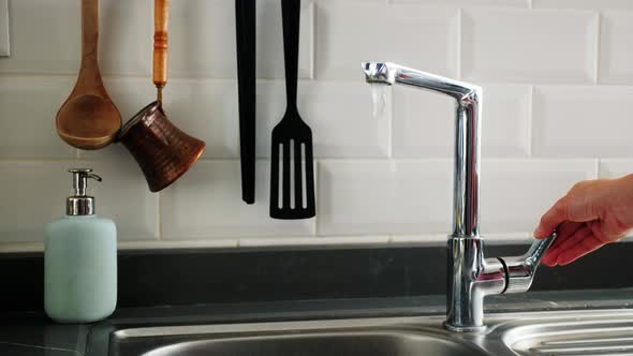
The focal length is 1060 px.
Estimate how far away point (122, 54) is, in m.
1.297
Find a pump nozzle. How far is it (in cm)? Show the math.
Pixel: (79, 193)
Endpoints: (78, 214), (84, 168)
Size in the image = sqrt((84 - 78)^2 + (214 - 168)^2) = 46 px
Real size ≈ 5.3 cm
Depth = focal length * real size / size in the image = 1060 * 5.3 / 46 = 122.1 cm
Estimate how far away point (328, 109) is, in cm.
134.6
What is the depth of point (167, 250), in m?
1.308
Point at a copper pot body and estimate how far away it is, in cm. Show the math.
Pixel: (160, 147)
Endpoints: (134, 116), (181, 175)
Size in the image = sqrt((181 - 134)^2 + (175 - 116)^2) = 75 px
Real size ≈ 9.0 cm
Depth = focal length * real size / size in the image = 1060 * 9.0 / 75 = 127.2 cm
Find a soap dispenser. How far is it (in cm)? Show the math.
Pixel: (81, 260)
Endpoints: (78, 322), (83, 168)
Size in the image = sqrt((83 - 78)^2 + (322 - 168)^2) = 154 px
Real size ≈ 17.4 cm
Depth = focal length * real size / size in the image = 1060 * 17.4 / 154 = 119.8 cm
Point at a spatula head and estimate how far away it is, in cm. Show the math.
Pixel: (292, 169)
Endpoints: (292, 113), (292, 218)
Size in the image = 218 - 113 = 105 px
Real size ≈ 13.1 cm
Depth = focal length * real size / size in the image = 1060 * 13.1 / 105 = 132.2 cm
